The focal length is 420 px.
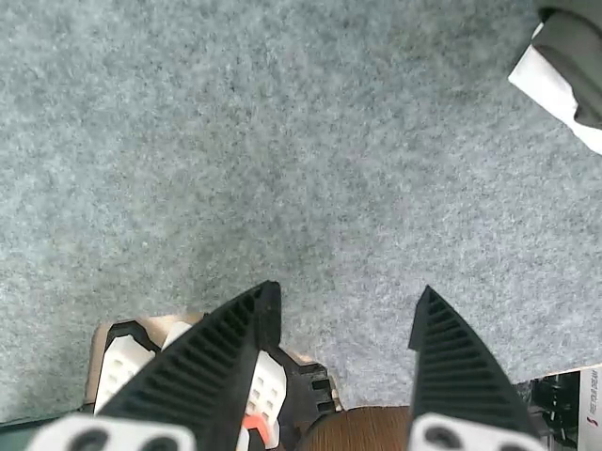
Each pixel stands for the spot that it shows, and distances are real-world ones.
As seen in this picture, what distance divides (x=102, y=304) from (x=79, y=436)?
0.577 feet

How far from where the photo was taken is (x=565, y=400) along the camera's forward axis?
1232mm

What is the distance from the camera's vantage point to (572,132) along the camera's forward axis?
200mm

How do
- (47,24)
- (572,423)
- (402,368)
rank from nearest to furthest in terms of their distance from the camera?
(47,24) → (402,368) → (572,423)

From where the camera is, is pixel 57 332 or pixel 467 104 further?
pixel 57 332

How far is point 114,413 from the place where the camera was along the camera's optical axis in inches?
3.07

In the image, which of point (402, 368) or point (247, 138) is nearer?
point (247, 138)

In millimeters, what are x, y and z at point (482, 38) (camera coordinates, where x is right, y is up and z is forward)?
(74, 81, 184)

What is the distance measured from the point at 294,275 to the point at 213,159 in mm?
73

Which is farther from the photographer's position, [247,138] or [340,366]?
[340,366]

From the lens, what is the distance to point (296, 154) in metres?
0.201

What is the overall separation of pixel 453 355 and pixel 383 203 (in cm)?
12.0

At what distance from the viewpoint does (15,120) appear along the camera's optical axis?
194mm

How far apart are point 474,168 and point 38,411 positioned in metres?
0.286

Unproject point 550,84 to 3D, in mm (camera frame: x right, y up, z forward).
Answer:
(100, 59, 177)

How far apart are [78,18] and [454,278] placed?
0.215 meters

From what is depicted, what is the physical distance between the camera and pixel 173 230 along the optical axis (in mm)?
210

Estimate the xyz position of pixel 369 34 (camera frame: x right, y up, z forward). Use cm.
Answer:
(2.6, 8.2, 18.3)

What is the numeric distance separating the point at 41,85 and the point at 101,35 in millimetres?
36

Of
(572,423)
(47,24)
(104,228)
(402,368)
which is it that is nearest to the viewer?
(47,24)

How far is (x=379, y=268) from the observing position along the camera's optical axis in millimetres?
223

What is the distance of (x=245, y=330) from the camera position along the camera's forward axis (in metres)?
0.110

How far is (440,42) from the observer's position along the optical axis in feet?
0.605
